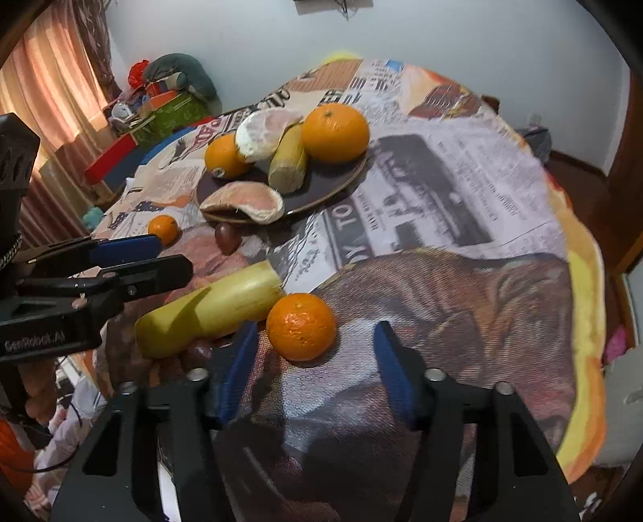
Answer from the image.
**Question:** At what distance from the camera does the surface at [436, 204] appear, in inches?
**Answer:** roughly 7.4 inches

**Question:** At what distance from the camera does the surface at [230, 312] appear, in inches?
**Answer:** roughly 5.4 inches

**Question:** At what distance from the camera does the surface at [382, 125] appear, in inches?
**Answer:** roughly 11.6 inches

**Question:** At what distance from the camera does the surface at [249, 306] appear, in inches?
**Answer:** roughly 5.5 inches

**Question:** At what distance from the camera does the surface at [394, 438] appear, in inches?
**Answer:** roughly 3.8 inches

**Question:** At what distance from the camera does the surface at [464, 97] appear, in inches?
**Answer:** roughly 14.5 inches

